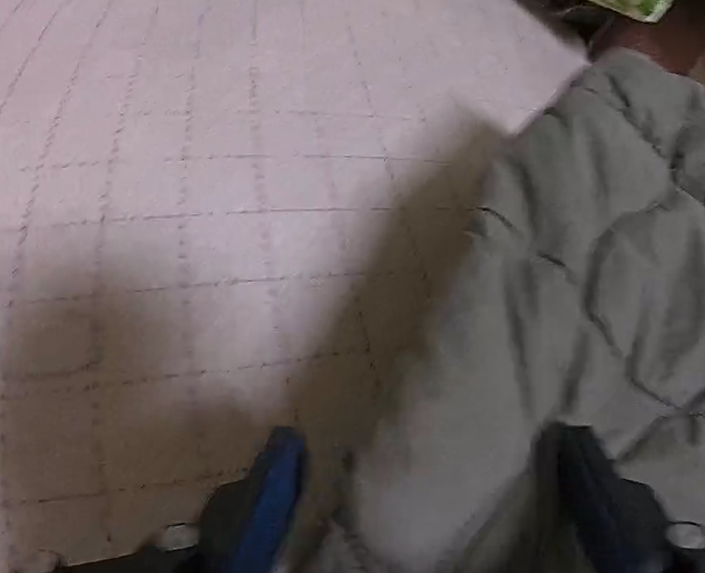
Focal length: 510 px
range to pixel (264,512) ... 8.7cm
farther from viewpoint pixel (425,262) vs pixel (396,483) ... Pixel (425,262)
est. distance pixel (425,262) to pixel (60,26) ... 26.7cm
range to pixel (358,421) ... 17.6cm
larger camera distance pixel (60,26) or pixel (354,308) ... Pixel (60,26)
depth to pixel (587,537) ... 7.9cm
